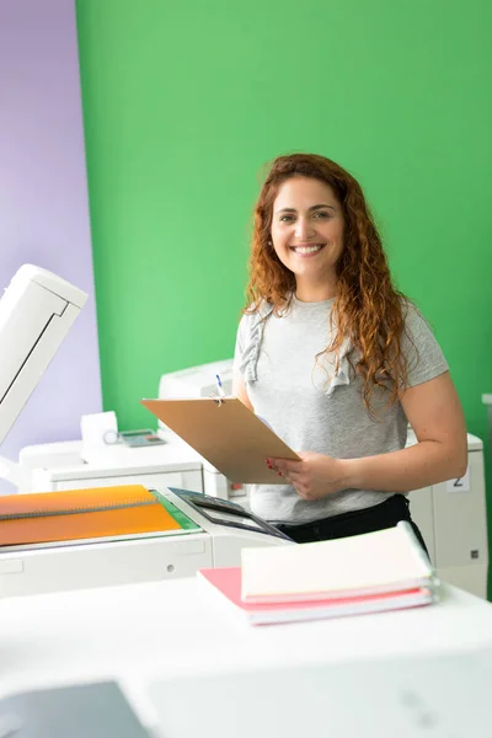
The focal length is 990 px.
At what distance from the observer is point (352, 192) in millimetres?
2059

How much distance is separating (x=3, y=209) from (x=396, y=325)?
198 centimetres

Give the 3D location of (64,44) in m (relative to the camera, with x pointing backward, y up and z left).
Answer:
(-3.47, 1.14, 0.64)

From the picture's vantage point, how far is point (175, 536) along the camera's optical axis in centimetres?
175

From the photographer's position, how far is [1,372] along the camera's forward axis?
5.35ft

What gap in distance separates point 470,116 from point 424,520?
5.39 ft

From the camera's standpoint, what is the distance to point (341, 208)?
6.79 feet

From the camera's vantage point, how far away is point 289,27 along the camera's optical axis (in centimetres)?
371

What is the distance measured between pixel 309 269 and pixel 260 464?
41 cm

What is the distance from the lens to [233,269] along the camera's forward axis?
12.2ft

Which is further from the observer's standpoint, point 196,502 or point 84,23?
point 84,23

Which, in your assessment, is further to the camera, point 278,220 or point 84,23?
point 84,23

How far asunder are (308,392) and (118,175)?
1.93 m

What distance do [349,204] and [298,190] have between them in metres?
0.11

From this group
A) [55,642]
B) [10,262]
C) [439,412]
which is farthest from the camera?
[10,262]

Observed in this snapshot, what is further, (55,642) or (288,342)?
(288,342)

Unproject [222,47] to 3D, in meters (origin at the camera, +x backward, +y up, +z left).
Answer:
(-3.66, 1.19, 0.09)

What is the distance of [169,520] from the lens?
72.0 inches

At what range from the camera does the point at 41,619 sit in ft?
4.07

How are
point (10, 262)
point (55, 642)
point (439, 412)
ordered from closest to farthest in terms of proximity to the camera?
point (55, 642)
point (439, 412)
point (10, 262)

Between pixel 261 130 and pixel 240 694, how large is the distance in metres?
3.00

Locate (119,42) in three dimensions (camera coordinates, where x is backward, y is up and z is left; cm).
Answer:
(-358, 118, 46)

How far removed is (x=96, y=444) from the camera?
3268 mm
